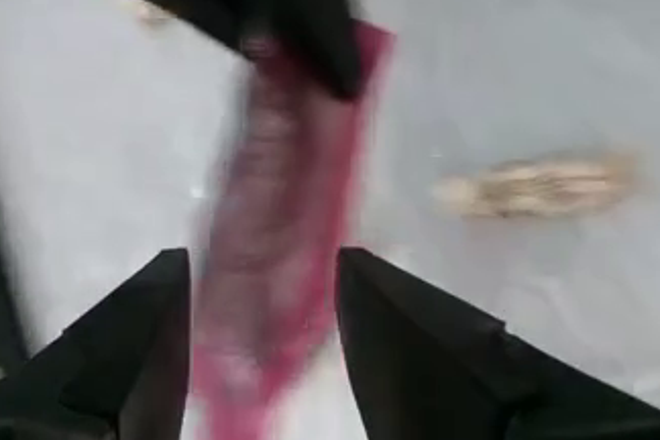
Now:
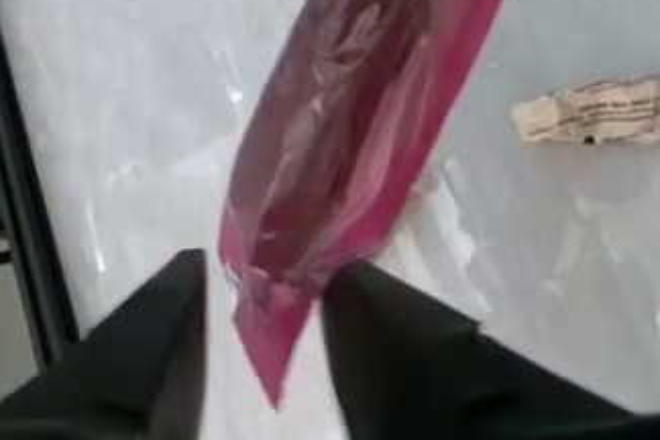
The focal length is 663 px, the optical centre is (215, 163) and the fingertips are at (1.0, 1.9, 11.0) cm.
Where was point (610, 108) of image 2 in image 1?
[514, 185]
